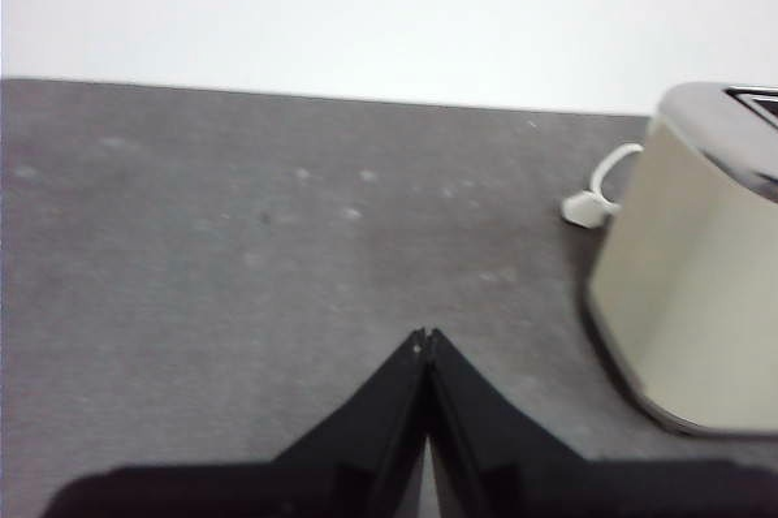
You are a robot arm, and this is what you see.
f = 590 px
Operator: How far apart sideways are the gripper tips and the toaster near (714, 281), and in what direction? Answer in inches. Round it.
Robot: Right: 6 in
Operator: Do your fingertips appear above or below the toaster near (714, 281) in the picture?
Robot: Below
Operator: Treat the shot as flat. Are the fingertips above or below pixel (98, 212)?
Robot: Below
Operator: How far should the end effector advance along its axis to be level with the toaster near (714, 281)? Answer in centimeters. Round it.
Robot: Approximately 18 cm
